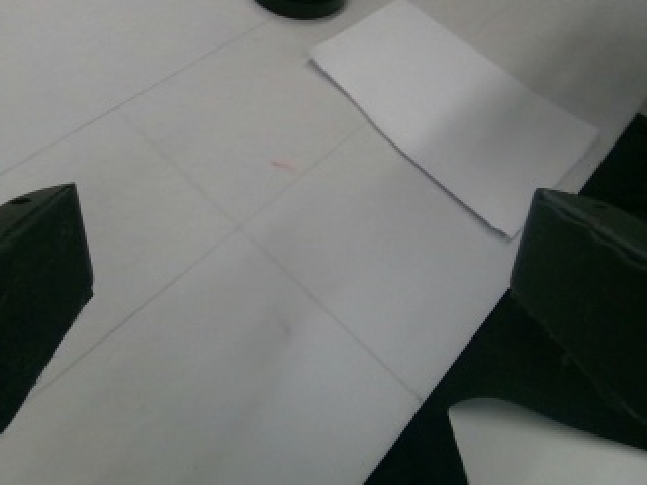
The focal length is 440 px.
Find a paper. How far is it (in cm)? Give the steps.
Pixel: (484, 134)
Endpoints: (352, 29), (553, 185)
Size in the image = sqrt((553 - 352)^2 + (185 - 29)^2) = 254 px
Real size ≈ 14.8 cm
Depth = focal length * real size / size in the image = 440 * 14.8 / 254 = 25.6 cm
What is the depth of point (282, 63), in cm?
25.2
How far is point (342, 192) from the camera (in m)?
0.218
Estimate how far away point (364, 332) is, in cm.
18.7
